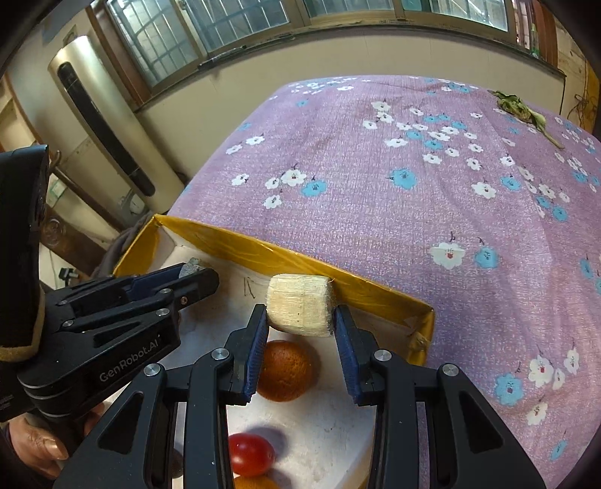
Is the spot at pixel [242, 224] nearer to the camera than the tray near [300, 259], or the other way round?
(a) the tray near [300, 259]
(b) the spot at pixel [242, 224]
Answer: (a)
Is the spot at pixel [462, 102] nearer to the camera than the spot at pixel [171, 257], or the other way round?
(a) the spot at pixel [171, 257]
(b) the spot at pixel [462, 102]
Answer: (a)
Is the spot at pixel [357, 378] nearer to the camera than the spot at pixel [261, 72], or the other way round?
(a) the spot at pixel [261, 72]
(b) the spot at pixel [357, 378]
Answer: (b)
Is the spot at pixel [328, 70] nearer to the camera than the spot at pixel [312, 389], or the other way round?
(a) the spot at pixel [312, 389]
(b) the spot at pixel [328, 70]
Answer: (a)
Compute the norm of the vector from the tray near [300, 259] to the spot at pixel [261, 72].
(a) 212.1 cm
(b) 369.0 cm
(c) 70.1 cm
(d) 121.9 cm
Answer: (d)
